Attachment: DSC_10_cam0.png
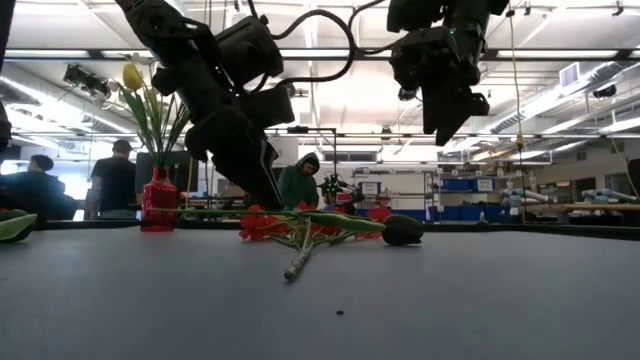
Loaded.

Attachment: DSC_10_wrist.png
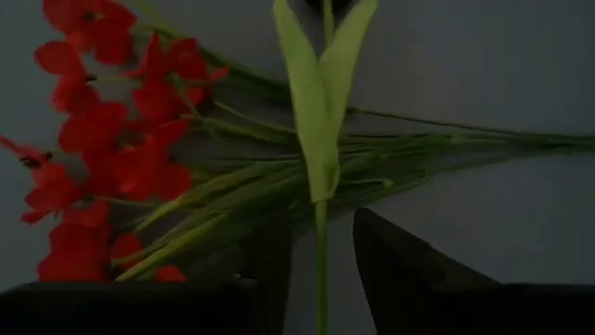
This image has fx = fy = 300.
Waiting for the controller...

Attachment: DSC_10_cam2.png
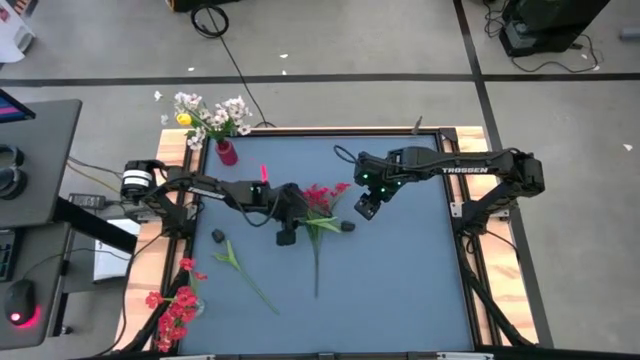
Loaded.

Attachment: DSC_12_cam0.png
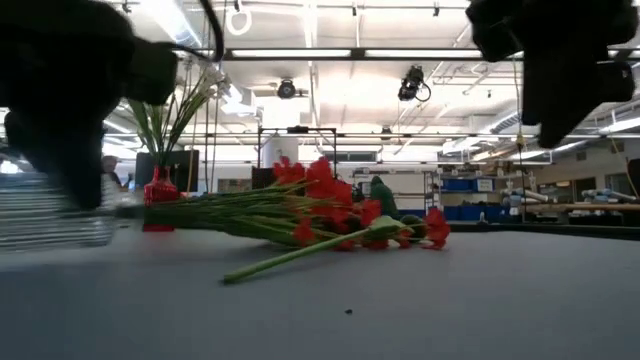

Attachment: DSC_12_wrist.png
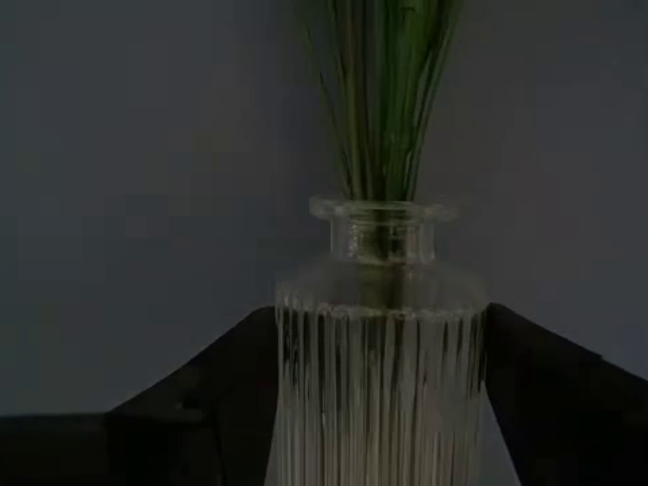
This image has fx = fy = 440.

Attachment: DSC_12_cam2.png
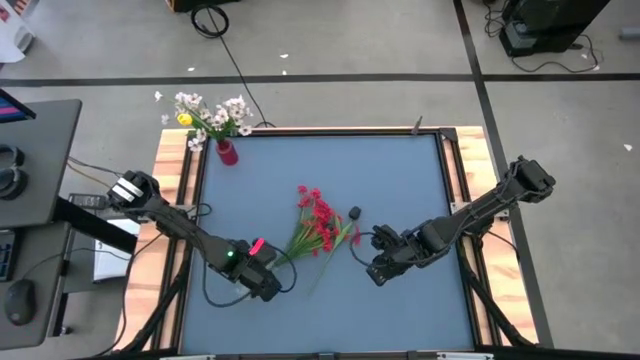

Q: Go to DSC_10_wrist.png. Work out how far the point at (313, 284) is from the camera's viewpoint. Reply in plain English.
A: The point at (313, 284) sits 5.4 inches from the camera.
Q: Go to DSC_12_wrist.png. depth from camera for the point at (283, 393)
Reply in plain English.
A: The point at (283, 393) sits 3.7 inches from the camera.
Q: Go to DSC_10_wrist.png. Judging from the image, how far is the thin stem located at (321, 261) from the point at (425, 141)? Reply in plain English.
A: The actual distance between the thin stem located at (321, 261) and the point at (425, 141) is close to 3.0 inches.
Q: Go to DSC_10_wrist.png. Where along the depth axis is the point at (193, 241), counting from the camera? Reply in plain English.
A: Seen from the camera, the point at (193, 241) lies at a depth of 5.3 inches.
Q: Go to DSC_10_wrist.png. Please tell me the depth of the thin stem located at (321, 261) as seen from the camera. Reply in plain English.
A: The thin stem located at (321, 261) is at a depth of 5.4 inches.
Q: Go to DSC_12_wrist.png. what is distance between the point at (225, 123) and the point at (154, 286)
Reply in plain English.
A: The 3D distance between the point at (225, 123) and the point at (154, 286) comes to 2.1 inches.
